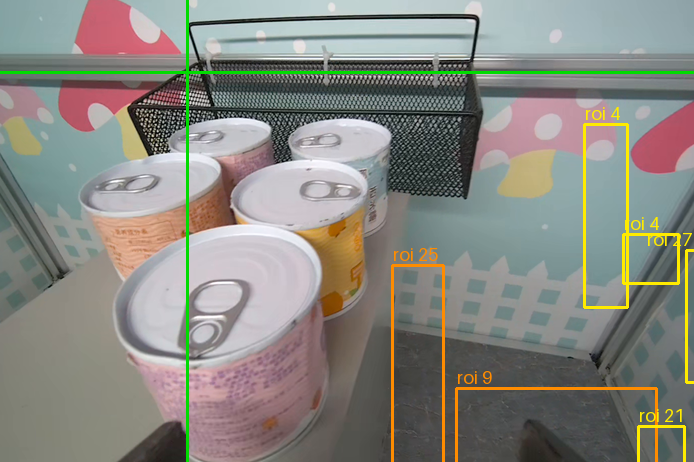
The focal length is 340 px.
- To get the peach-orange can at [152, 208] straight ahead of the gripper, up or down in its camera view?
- Up.
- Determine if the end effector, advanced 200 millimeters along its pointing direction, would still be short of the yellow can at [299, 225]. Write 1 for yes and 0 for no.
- 0
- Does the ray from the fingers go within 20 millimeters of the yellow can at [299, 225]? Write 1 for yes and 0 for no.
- 0
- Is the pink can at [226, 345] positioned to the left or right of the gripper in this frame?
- Left.
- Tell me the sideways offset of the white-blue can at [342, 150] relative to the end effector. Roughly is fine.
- Left 3 millimeters.
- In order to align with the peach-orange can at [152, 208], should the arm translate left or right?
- Left.
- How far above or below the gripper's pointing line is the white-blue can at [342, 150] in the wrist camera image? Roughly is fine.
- Up 40 millimeters.
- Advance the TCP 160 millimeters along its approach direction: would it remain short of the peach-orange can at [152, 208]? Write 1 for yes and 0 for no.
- 0
